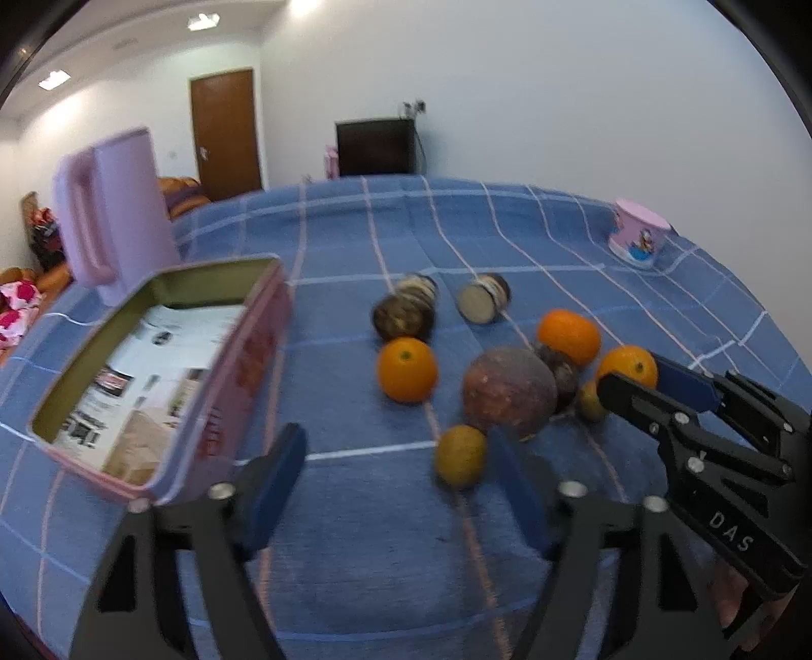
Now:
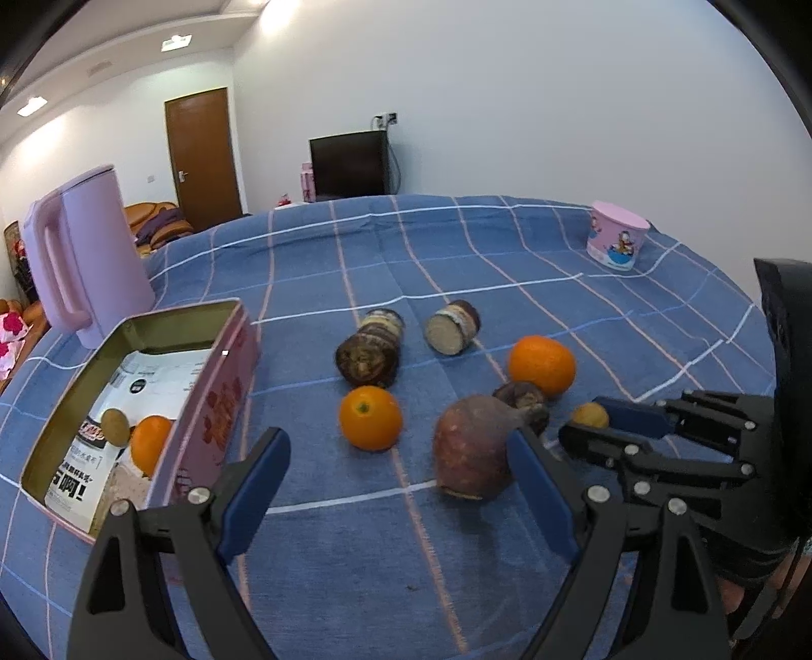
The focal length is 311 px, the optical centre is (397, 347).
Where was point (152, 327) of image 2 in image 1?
[182, 282]
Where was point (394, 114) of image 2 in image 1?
[422, 104]
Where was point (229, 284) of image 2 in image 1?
[259, 249]
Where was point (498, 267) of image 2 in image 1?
[524, 251]
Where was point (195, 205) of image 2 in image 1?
[216, 183]
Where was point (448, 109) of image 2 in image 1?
[477, 102]
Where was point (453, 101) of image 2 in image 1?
[482, 93]
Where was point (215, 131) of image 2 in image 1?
[239, 111]
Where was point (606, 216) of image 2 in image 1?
[629, 213]
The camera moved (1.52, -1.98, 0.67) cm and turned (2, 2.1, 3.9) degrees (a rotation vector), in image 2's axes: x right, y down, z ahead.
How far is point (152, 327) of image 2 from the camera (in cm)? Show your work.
In image 1: (182, 282)
Lens distortion: too large to triangulate
Depth ≈ 22.5 cm
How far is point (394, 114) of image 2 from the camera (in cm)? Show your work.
In image 1: (422, 104)
Lens distortion: too large to triangulate
Depth ≈ 135.8 cm
